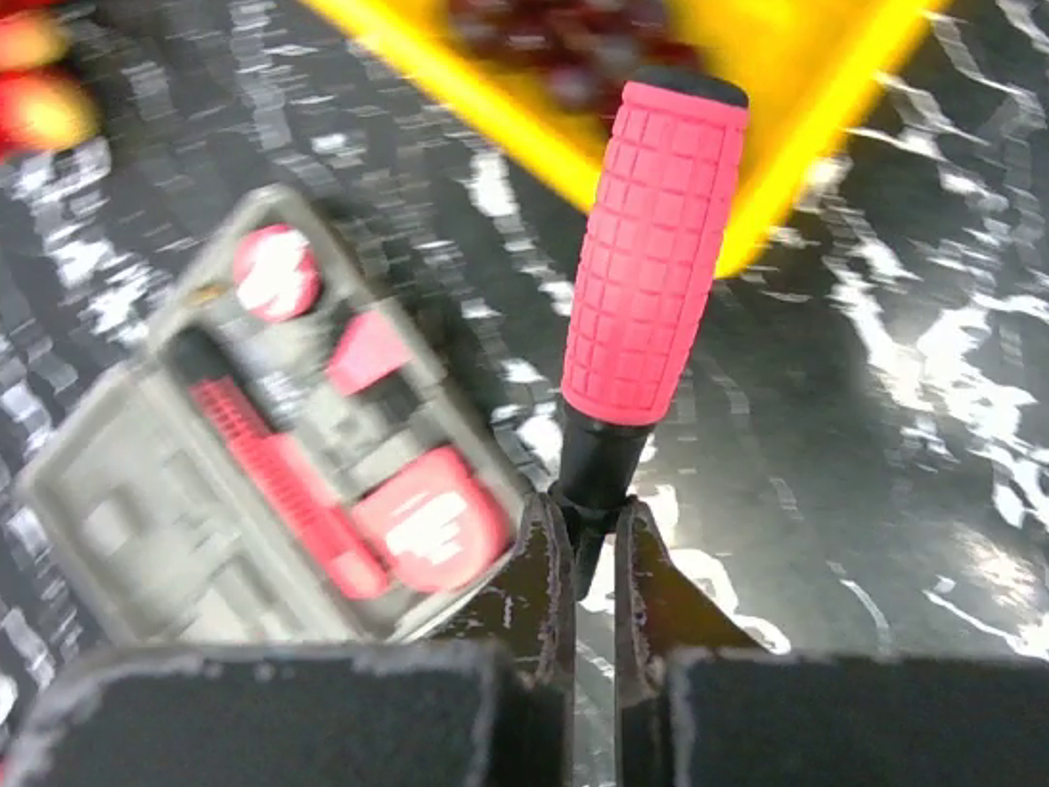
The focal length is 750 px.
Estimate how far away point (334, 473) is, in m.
0.356
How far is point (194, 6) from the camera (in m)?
0.348
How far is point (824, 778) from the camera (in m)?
0.031
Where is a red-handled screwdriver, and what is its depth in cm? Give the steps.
Pixel: (659, 217)
Edges: (570, 316), (689, 347)
Apparent span = sqrt((689 - 570)^2 + (347 - 316)^2) = 123 px
Actual span ≈ 2.0 cm
Distance from the camera = focal length * actual span / apparent span = 750 * 2.0 / 123 = 12.2 cm
